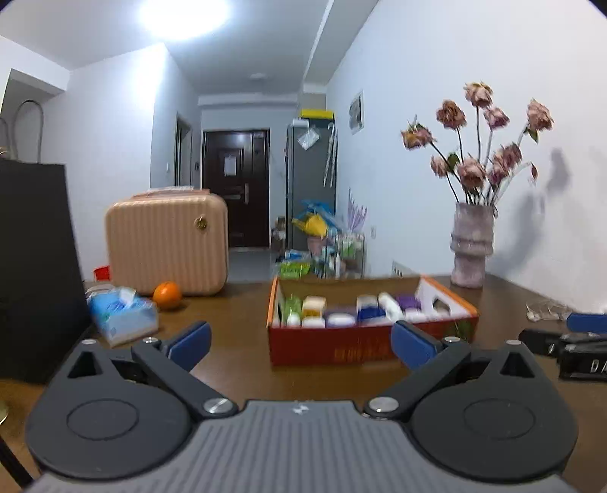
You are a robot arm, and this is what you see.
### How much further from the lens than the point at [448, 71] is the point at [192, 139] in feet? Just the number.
9.9

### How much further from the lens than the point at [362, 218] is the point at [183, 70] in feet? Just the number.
2.1

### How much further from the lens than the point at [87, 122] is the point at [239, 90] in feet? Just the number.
5.9

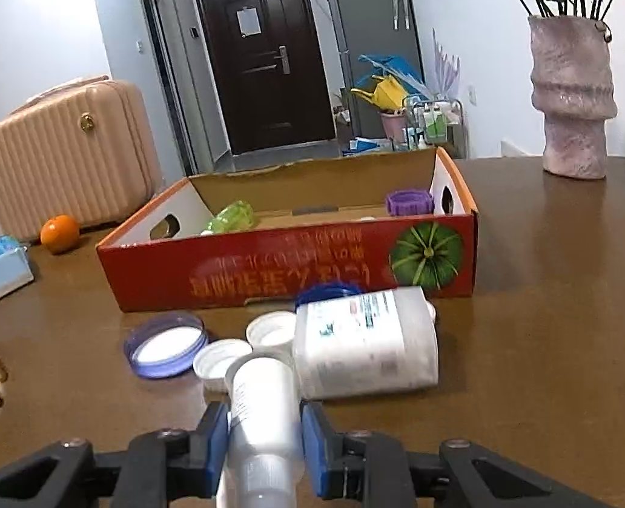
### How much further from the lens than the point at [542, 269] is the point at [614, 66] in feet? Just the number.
1.0

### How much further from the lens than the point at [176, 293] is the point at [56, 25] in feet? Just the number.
6.6

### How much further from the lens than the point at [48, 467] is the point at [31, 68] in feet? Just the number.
8.0

